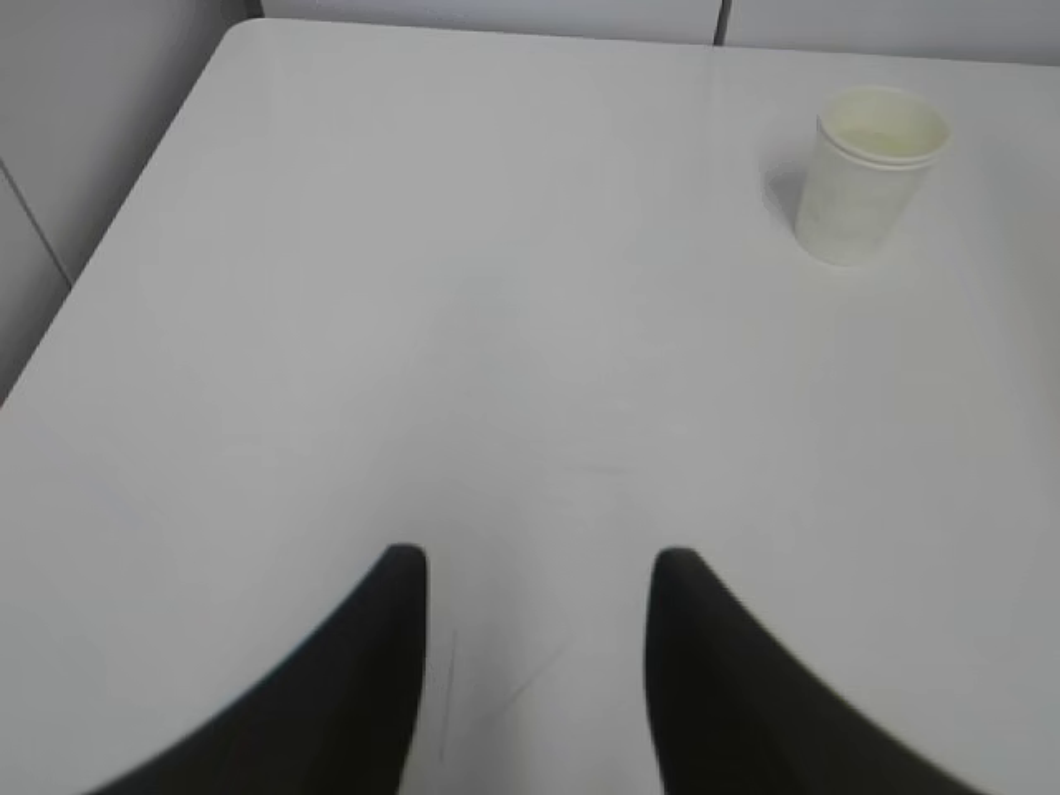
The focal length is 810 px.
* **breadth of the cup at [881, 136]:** 2.4 inches
